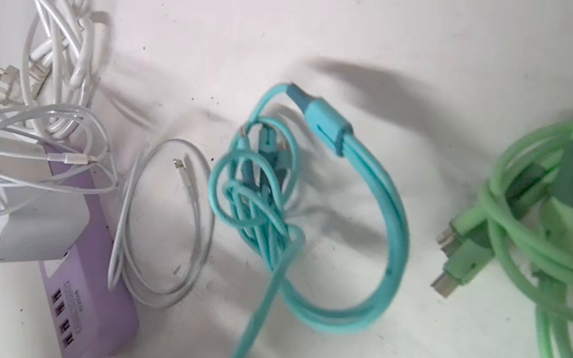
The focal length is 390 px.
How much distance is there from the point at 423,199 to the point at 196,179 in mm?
131

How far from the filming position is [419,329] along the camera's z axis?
0.164 meters

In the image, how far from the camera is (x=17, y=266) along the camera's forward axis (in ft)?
1.151

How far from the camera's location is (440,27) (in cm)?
17.7

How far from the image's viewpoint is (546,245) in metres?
0.125

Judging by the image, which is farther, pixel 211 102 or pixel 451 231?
pixel 211 102

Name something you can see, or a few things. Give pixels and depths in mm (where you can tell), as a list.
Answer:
- green cable (568, 223)
- purple USB strip (85, 269): 242 mm

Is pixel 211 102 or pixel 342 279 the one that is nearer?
pixel 342 279

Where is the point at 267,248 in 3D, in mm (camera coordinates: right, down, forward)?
(-10, 31, 184)

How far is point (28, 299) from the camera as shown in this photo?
13.12 inches

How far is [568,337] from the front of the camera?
0.132 meters

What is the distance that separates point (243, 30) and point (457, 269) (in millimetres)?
165

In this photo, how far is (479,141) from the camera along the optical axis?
0.164 metres

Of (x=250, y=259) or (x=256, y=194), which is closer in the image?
(x=256, y=194)

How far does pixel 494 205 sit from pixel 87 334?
0.761 feet

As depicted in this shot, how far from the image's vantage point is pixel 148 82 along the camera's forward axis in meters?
0.274

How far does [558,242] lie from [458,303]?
43 millimetres

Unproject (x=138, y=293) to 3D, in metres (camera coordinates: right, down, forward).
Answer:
(-0.102, 0.073, 0.255)
